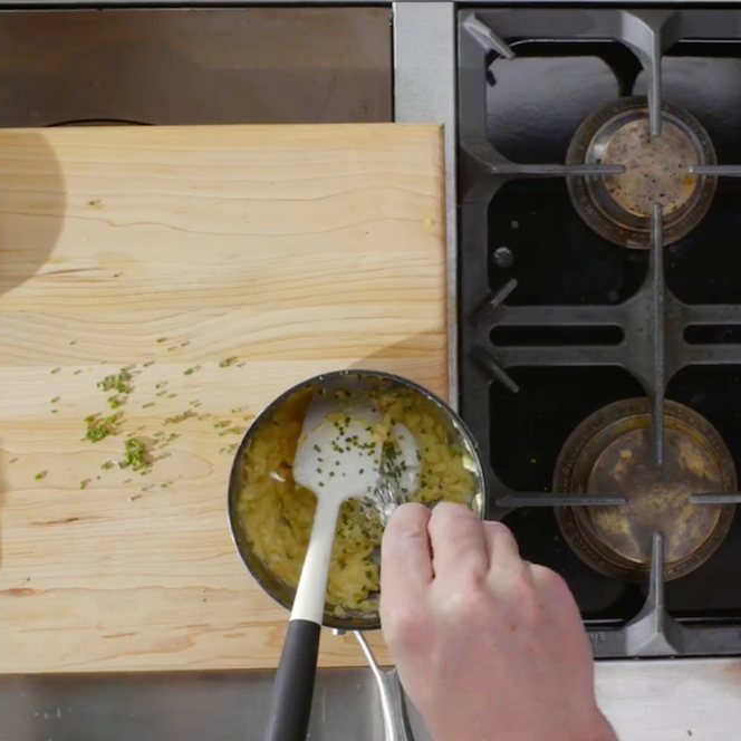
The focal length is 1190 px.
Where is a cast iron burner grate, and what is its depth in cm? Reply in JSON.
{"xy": [662, 302], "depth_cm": 103.0}
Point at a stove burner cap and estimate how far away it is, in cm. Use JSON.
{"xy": [644, 489], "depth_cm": 106.9}
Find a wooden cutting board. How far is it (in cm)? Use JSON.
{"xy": [42, 355], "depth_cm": 96.1}
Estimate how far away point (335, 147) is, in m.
0.950
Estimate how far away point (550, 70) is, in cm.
107.6
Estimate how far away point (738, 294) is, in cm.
108.3
